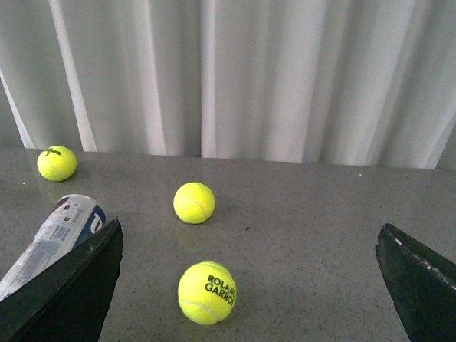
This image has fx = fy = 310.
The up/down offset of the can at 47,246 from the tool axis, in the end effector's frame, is 18.4 centimeters down.
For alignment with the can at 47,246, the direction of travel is left.
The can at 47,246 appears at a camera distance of 34.1 centimeters.
